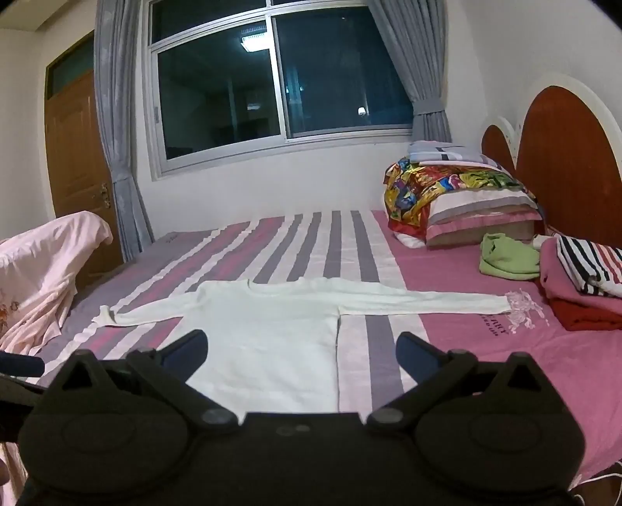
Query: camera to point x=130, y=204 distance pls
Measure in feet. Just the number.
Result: 5.1
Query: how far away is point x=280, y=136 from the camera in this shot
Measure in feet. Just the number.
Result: 5.1
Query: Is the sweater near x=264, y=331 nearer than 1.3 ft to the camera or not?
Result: No
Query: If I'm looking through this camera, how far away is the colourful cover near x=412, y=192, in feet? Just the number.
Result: 3.0
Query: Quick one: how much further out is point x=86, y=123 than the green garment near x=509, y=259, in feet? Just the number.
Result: 2.8
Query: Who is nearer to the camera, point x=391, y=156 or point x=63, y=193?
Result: point x=391, y=156
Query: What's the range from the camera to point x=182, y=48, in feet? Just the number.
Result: 4.6
